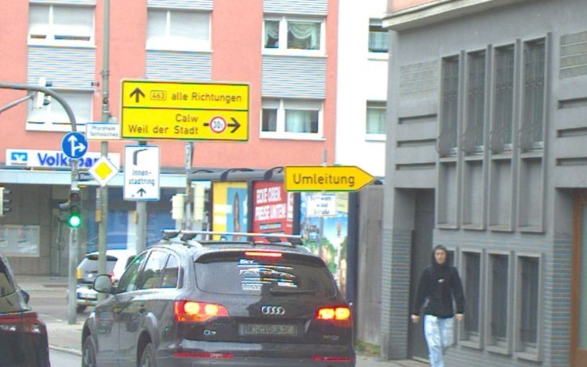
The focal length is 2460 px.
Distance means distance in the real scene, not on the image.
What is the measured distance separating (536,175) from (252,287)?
9886mm

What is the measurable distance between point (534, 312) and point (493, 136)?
3.14 metres

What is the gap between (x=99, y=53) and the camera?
79771mm

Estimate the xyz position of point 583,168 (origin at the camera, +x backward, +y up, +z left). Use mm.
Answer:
(-30333, 180, -3558)

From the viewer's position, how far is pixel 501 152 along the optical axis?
33.5m

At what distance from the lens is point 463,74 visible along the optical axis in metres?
35.3

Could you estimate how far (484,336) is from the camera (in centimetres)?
3406

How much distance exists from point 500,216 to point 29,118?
46930mm

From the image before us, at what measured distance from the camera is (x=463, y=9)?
34737mm

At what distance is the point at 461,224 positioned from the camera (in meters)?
35.3

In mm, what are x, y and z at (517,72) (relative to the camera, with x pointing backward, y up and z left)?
(-32914, 1461, -2975)

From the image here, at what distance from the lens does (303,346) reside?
73.1ft

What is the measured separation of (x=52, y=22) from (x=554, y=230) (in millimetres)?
50062

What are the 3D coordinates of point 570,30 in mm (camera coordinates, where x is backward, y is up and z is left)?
(-30920, 1896, -3468)

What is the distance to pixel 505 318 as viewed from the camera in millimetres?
33030

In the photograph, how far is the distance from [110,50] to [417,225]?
141ft

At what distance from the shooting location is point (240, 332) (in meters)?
22.3
